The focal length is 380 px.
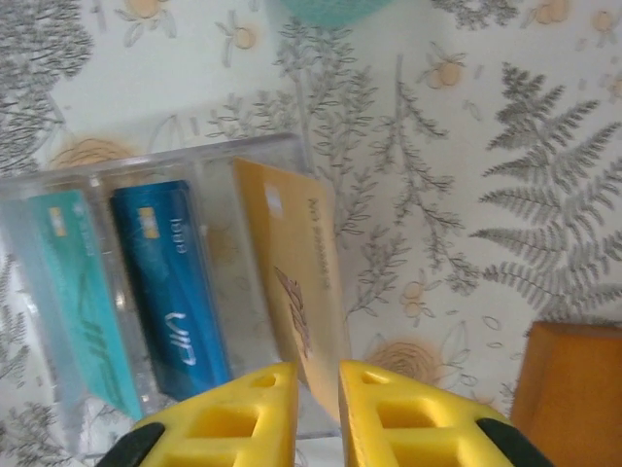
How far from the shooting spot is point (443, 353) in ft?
0.66

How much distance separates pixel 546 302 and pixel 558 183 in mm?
64

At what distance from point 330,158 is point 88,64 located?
10.8 centimetres

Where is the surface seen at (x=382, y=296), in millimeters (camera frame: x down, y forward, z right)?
(32, 191, 34)

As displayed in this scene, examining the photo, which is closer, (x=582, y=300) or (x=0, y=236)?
(x=0, y=236)

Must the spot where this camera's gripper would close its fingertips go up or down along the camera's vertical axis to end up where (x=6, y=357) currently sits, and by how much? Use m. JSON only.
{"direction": "down", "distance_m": 0.021}

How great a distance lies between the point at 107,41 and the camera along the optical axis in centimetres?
15.4

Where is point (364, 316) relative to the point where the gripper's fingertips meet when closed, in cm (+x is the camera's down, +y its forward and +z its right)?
(0.6, 9.8, 2.5)

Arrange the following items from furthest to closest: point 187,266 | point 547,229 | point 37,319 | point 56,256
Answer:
point 547,229, point 37,319, point 56,256, point 187,266

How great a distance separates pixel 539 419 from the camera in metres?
0.20

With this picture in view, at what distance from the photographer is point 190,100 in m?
0.16

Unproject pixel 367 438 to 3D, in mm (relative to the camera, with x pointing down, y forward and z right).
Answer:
(31, 58, 8)

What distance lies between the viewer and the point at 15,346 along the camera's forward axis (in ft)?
0.56

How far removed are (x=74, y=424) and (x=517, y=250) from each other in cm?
23.8

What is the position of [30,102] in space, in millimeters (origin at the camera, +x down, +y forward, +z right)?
(-54, 155, -117)

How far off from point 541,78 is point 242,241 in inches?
6.41

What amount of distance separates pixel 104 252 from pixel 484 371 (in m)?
0.20

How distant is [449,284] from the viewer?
195 millimetres

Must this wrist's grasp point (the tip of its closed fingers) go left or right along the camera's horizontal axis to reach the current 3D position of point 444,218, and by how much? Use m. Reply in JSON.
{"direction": "right", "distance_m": 0.063}

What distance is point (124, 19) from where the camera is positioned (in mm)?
154

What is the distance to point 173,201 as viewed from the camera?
11.9cm

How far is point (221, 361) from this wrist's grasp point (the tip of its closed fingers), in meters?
0.05

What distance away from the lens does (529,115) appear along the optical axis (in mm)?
183

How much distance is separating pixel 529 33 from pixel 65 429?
0.956 ft

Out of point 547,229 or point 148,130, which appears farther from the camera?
point 547,229

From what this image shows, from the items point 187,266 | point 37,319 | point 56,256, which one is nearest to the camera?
point 187,266

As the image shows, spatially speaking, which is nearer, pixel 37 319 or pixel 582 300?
pixel 37 319
